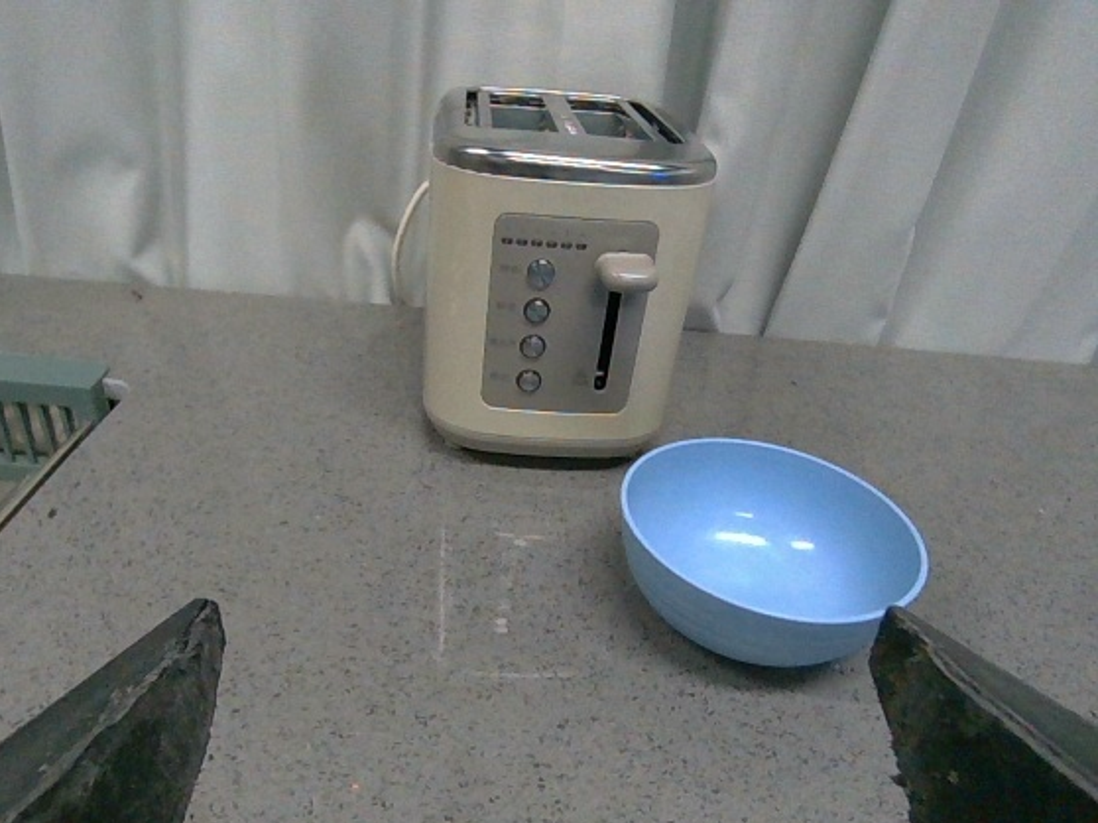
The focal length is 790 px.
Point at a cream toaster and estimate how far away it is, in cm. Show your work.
Position in the image: (567, 195)
Edges: (430, 266), (692, 280)
Span in the image = √((692 - 430)² + (280 - 266)²) = 262 px
True span ≈ 14.4 cm
Distance from the camera = focal length × true span / span in the image = 790 × 14.4 / 262 = 43.4 cm
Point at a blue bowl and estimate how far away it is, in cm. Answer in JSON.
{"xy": [772, 556], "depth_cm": 41.9}
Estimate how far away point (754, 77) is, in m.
0.580
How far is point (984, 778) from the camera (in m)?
0.078
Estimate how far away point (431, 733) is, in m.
0.321
